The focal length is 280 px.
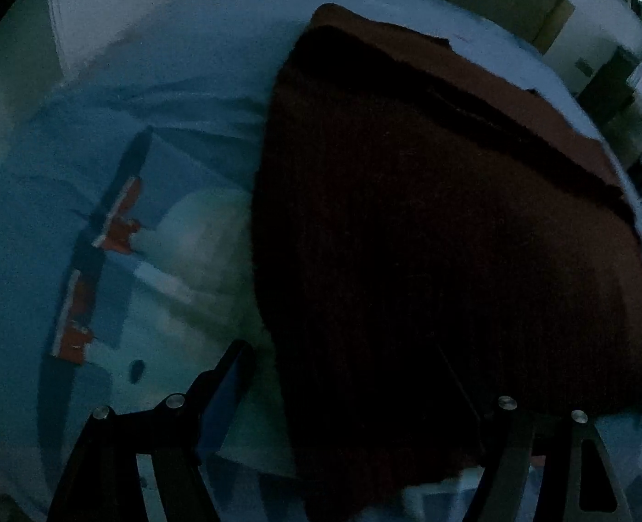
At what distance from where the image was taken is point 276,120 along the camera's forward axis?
158mm

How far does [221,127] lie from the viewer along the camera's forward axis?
15.7cm

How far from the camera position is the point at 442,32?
417 millimetres

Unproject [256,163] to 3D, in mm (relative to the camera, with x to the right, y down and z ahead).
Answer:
(-37, -55, 152)

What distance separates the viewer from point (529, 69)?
52.5 centimetres

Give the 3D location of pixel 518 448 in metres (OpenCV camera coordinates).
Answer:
(0.050, 0.049, 0.048)

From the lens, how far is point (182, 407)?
68 mm

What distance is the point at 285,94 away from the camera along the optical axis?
0.554 feet

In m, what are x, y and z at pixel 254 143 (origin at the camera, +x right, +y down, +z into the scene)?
(-0.040, -0.069, 0.155)

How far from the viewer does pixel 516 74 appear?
43.1 centimetres

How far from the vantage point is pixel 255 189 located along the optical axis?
146 mm

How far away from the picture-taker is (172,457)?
1.96 inches
